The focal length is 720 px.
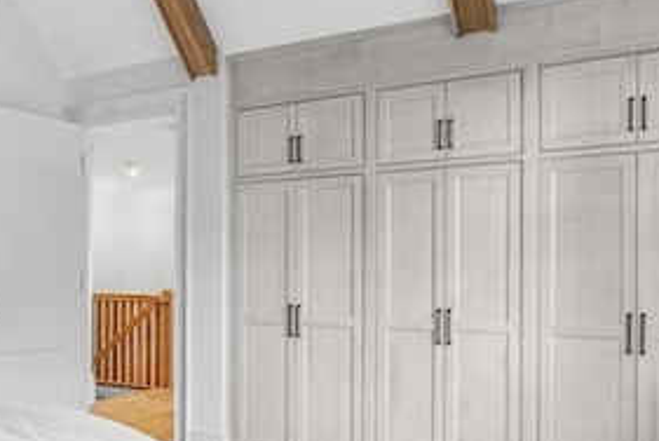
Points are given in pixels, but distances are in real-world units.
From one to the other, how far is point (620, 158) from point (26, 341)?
10.5ft

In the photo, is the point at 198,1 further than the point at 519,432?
Yes

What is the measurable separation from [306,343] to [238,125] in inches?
51.4

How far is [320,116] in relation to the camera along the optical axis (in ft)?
13.0

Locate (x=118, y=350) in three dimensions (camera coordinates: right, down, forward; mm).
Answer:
(-2246, 1383, 7288)

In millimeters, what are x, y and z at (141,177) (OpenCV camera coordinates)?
(-2421, -546, 9012)

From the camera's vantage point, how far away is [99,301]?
7443mm

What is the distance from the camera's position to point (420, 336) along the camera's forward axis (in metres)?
3.63

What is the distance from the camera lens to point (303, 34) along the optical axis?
13.0 ft

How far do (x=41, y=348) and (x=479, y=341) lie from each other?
8.12 feet

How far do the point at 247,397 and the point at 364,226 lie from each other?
3.90 feet

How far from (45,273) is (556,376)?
2833 mm

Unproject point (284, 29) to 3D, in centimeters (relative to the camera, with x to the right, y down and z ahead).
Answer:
(-26, -102, 398)

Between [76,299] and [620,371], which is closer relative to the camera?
[620,371]

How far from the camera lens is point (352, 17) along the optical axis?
3835mm

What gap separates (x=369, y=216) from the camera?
3780mm

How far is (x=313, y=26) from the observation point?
3.93 meters

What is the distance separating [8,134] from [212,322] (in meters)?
1.59

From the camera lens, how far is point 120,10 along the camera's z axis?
4.15 m

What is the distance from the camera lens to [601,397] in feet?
10.7

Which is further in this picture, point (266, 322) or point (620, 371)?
point (266, 322)
